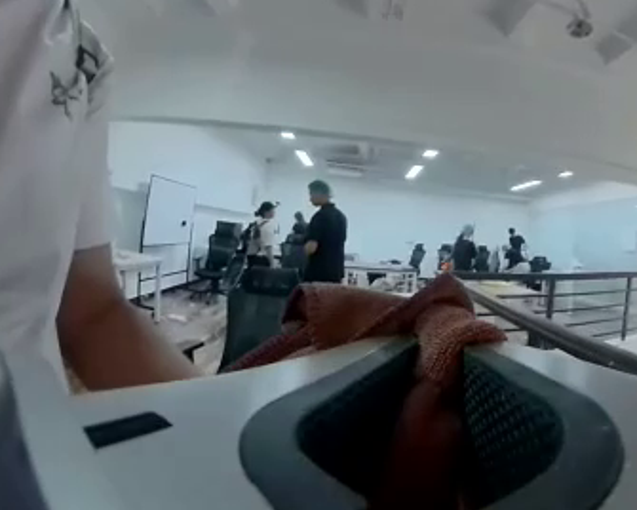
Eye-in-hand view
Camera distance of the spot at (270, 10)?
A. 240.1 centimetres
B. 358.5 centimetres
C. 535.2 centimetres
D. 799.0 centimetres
A
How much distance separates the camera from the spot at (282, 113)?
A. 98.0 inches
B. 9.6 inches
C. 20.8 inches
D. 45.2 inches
A
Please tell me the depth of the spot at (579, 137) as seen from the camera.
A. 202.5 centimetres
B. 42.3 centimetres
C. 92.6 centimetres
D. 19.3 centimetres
A
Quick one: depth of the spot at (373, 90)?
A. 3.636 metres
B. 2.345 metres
B
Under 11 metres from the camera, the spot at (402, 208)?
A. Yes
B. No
A
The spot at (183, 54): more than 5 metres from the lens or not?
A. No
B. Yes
A
